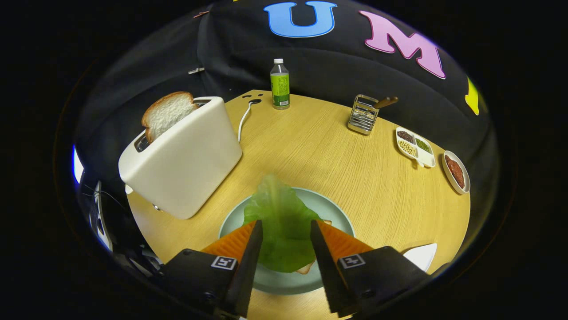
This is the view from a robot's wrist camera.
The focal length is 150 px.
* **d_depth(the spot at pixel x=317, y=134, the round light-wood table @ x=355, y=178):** 0.108 m
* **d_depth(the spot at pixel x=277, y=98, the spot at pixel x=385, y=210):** 0.236 m
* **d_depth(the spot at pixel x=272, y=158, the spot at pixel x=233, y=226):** 0.126 m
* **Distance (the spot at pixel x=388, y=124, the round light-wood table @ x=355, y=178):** 0.364 m
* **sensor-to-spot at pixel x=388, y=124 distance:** 0.442 m
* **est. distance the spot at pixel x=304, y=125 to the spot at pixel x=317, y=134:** 0.059 m
